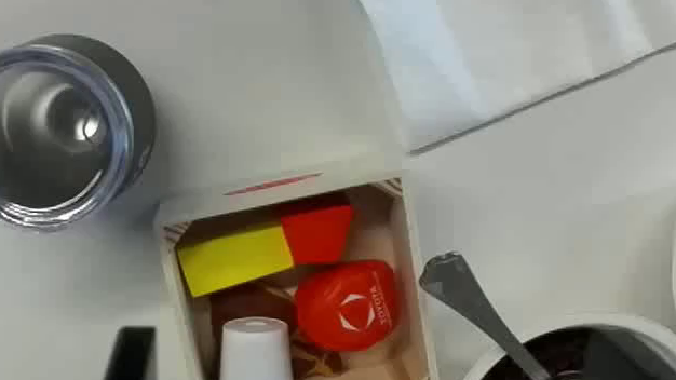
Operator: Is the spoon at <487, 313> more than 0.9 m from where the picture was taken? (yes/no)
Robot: no
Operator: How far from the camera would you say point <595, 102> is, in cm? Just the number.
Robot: 47.6
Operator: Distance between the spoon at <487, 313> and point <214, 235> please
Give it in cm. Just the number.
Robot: 14.7
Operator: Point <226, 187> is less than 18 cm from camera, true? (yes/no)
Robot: no
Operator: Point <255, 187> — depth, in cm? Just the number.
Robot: 42.8
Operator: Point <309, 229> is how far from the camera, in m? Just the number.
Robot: 0.423
